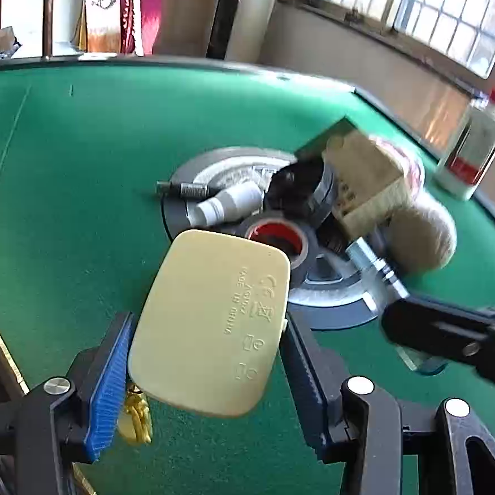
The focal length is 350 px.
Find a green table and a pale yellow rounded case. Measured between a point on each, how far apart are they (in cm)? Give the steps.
Green table: at (69, 166), depth ≈ 29.7 cm
Pale yellow rounded case: at (210, 322), depth ≈ 10.6 cm
Gap in the image plane ≈ 15.5 cm
Depth gap = 29.7 - 10.6 = 19.1 cm
Distance = √(gap in the image plane² + depth gap²) = √(15.5² + 19.1²) = 24.6 cm
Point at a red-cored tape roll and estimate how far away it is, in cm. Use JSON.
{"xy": [278, 237], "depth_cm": 25.5}
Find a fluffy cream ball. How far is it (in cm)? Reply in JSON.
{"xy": [425, 234], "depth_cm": 25.0}
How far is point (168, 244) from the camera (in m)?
0.253
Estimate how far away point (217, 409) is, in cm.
9.2
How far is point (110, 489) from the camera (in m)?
0.128
